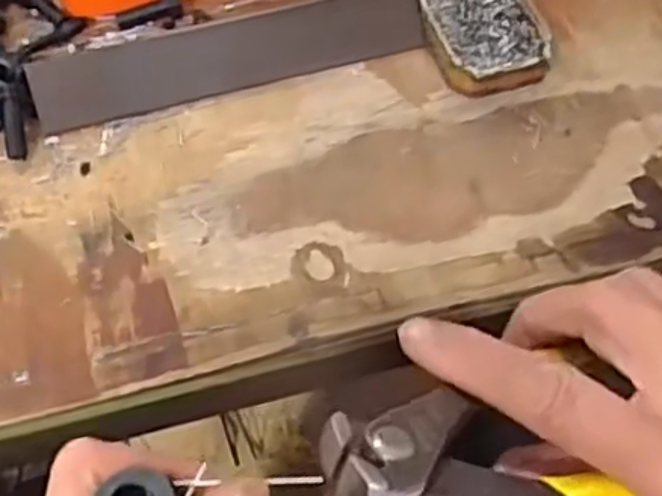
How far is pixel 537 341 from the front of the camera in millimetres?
274

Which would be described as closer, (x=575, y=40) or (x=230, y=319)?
(x=230, y=319)

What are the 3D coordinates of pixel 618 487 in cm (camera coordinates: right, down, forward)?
(7.5, 6.3, 23.1)

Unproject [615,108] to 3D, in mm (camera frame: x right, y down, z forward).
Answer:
(158, -77, 489)

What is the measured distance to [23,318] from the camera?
1.408 ft

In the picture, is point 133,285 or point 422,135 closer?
point 133,285

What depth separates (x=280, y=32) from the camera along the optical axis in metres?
0.506

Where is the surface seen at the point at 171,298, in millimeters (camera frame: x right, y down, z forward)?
(-77, 24, 433)

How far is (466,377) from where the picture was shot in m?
0.245

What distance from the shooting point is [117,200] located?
0.464m

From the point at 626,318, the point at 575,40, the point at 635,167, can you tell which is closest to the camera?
the point at 626,318

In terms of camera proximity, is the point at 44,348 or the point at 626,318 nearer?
the point at 626,318

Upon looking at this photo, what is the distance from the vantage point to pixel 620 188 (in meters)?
0.458

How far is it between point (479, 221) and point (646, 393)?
21.6cm

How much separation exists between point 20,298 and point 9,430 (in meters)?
0.065

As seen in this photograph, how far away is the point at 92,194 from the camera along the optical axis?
1.530ft

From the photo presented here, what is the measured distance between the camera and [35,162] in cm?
47.6

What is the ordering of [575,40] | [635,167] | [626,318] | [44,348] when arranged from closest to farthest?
[626,318] < [44,348] < [635,167] < [575,40]

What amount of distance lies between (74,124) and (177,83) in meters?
0.060

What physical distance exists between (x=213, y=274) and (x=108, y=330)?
0.056 m

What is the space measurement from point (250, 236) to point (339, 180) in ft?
0.187

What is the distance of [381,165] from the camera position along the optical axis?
474mm

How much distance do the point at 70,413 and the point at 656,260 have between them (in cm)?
28.9
